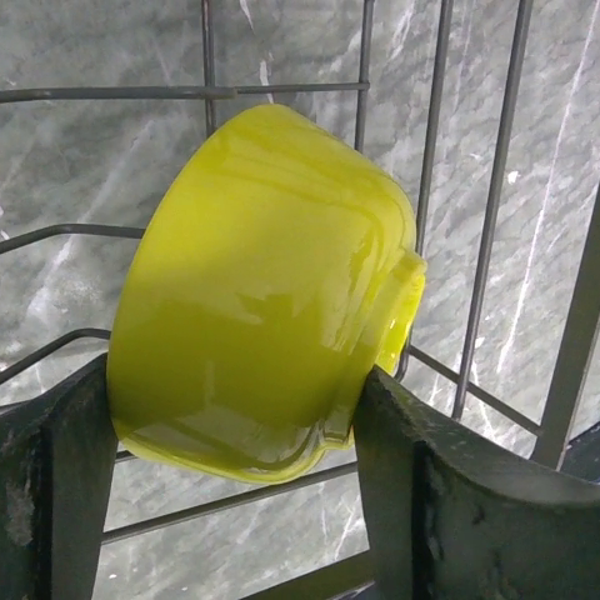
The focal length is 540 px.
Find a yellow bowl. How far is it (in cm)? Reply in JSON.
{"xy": [258, 300], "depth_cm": 11.4}
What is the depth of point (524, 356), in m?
0.335
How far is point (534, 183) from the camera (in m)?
0.282
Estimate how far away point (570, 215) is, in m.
0.302
